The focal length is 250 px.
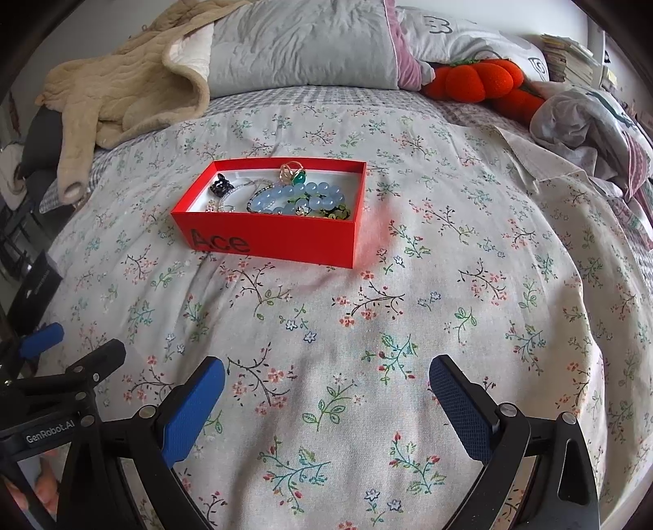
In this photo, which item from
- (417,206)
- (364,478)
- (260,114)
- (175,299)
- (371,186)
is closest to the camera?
(364,478)

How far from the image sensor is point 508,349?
0.169m

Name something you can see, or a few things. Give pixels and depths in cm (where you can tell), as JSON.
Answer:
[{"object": "blue bead bracelet", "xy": [298, 197]}, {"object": "beige fleece garment", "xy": [123, 94]}, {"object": "green stone", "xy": [296, 175], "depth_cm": 22.1}, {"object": "orange plush", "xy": [476, 80]}, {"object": "grey pillow", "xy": [301, 45]}]

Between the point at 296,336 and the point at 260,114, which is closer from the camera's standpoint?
the point at 296,336

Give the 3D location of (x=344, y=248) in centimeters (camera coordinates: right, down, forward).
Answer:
(1.3, -3.2, 20.2)

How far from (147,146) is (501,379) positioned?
0.742m

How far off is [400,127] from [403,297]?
34.2cm

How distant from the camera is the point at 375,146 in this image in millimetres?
367

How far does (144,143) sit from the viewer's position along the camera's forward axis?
1.367 ft

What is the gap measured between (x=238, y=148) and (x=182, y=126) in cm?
18.0

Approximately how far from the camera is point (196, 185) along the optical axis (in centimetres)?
22.9

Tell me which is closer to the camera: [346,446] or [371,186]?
[346,446]

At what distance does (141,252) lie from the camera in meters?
0.247

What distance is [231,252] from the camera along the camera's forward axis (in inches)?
9.46

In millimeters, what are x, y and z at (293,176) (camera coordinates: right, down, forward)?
(-33, -105, 221)

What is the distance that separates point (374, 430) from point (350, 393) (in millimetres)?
31

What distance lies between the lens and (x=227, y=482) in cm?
12.0

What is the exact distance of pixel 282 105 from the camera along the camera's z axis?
41.4cm
